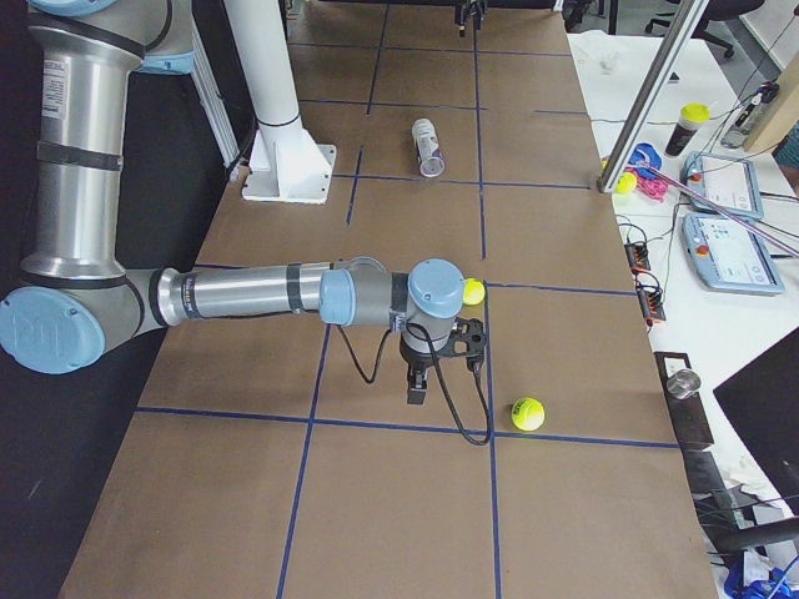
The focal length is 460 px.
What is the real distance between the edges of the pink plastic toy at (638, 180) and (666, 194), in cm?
10.3
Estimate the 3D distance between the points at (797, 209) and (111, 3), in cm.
196.0
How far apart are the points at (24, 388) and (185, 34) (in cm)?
67.2
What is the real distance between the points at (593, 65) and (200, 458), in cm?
216.5
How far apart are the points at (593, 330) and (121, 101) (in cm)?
106.7
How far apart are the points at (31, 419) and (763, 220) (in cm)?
202.8
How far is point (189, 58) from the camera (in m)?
0.680
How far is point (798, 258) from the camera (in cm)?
141.1
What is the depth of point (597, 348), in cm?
112.5
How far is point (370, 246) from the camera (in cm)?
130.9
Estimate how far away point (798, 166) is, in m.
1.831
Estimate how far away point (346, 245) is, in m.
1.316
